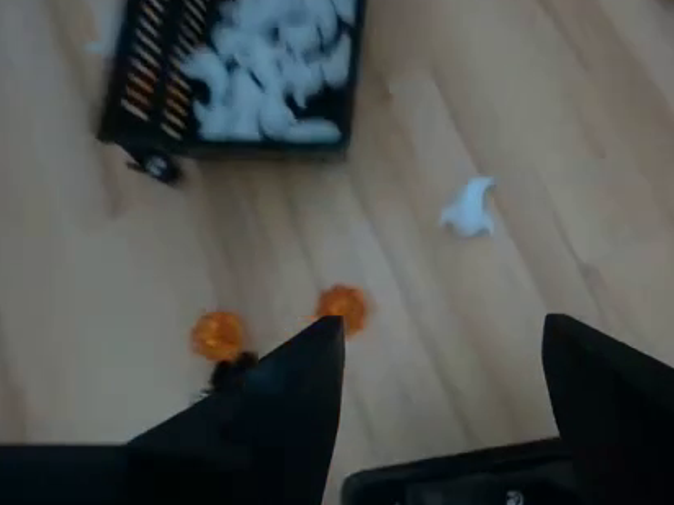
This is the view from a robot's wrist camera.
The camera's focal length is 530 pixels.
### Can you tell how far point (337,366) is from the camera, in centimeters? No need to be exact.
10 centimeters

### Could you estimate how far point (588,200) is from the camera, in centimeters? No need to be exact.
23 centimeters

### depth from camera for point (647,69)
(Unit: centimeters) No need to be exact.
24 centimeters

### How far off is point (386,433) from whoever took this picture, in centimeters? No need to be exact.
23 centimeters

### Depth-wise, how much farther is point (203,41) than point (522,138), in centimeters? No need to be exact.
4 centimeters

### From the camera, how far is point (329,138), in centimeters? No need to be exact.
26 centimeters

